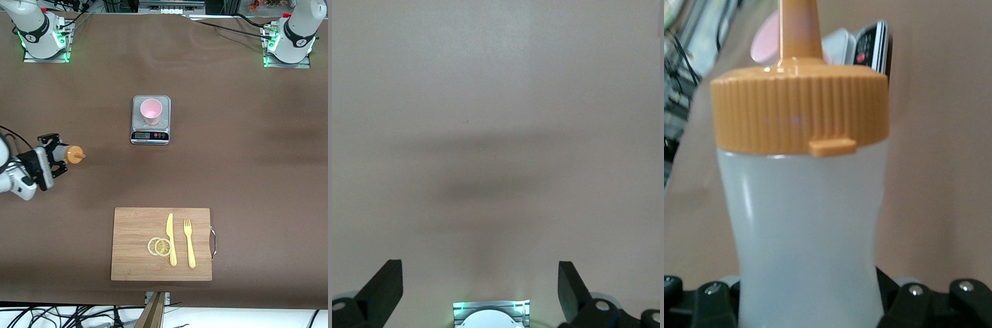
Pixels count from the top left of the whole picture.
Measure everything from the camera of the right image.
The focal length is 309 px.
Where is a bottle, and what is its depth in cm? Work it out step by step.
Position in the image: (803, 218)
Endpoints: (717, 146), (888, 146)
Size in pixels = 888 - 717 = 171 px
Actual size ≈ 4.8 cm
Distance = focal length · actual size / size in pixels = 309 · 4.8 / 171 = 8.7 cm
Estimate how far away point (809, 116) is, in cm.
7.4
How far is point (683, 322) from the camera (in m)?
0.096
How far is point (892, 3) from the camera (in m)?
0.447
